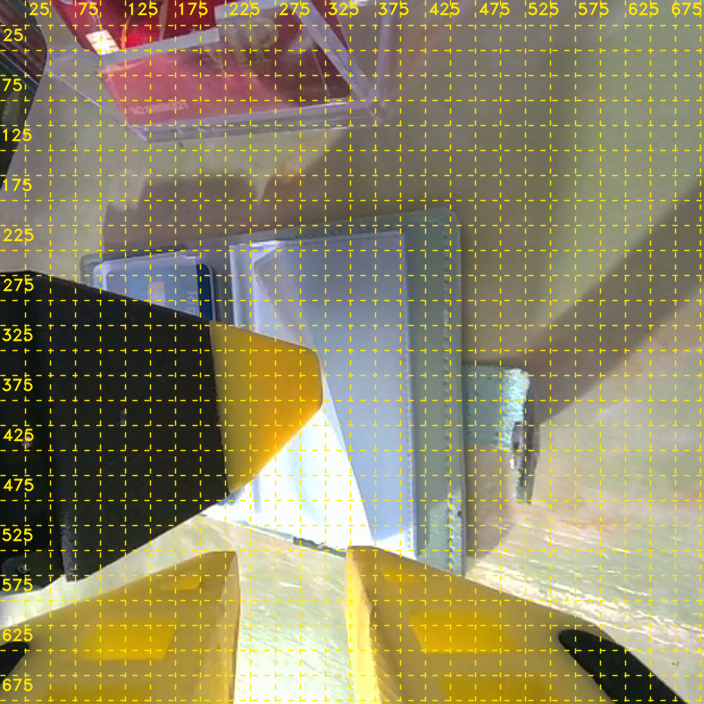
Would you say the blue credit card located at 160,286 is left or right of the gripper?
left

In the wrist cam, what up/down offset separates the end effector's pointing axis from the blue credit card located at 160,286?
up: 0.007 metres

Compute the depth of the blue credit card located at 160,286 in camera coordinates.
0.207 metres

